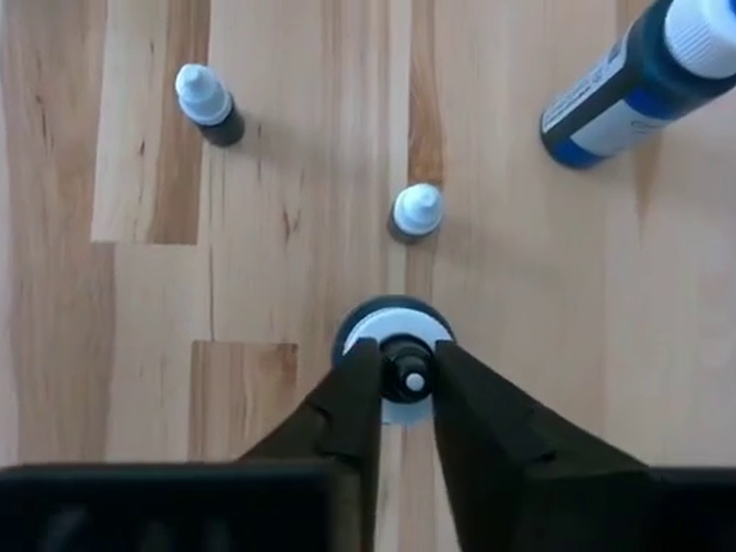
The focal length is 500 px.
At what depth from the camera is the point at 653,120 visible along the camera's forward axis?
162 mm

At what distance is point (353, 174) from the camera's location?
0.216m

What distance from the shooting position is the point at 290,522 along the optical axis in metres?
0.035

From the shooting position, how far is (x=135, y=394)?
20.3 centimetres

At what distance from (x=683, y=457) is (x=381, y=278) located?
15.5 cm

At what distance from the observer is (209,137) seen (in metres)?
0.204

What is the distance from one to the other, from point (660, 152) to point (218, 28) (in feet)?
0.676

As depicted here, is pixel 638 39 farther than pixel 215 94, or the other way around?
pixel 215 94

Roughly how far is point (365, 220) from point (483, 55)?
93 millimetres

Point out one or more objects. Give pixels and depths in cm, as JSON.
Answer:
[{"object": "small white-capped dark plastic bottle", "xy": [414, 382], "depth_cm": 9.8}]

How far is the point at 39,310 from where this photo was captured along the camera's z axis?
0.203 meters

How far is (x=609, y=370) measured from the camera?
0.217 m

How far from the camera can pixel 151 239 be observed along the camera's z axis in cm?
20.9

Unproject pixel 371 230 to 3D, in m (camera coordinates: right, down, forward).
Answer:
(0.002, -0.019, 0.215)

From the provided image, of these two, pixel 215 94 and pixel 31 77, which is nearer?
pixel 215 94

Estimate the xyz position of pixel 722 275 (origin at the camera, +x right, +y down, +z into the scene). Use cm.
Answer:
(16.2, 0.0, 22.3)

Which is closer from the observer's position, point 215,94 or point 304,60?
point 215,94

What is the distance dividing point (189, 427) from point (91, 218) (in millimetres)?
96
